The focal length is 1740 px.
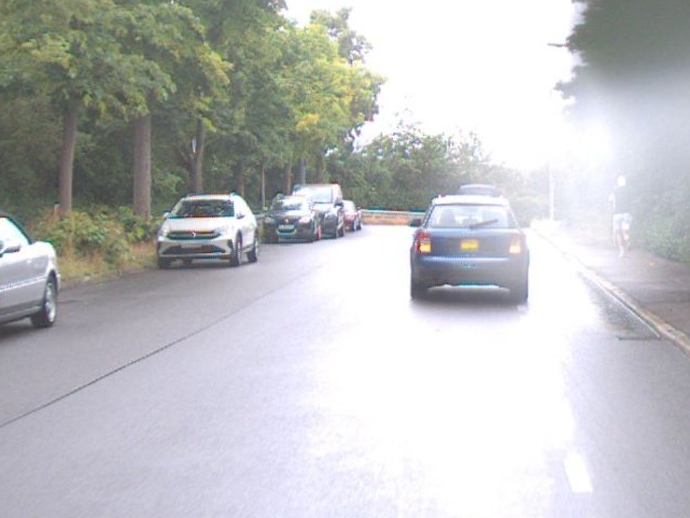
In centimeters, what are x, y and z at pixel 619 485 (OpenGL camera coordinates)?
(147, -116, -929)

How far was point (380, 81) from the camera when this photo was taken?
73404 millimetres

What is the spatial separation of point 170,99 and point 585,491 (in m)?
33.1

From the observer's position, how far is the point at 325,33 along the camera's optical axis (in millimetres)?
72821

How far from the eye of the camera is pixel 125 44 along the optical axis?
39977 millimetres

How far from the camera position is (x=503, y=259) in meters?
24.1

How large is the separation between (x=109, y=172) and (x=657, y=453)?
4610 centimetres

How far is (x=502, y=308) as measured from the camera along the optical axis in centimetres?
2370

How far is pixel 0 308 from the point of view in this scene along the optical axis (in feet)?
62.8

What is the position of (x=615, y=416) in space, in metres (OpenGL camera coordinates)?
(1.92, -1.06, -12.25)

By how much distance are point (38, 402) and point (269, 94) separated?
1803 inches

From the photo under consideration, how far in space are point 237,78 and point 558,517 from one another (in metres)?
41.4

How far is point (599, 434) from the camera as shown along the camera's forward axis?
1125 cm

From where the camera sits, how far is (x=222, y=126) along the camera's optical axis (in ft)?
172

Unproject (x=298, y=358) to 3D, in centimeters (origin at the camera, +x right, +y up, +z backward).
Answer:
(-42, -89, -1656)

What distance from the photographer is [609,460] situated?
10146mm

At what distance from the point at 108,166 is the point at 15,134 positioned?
1246 cm
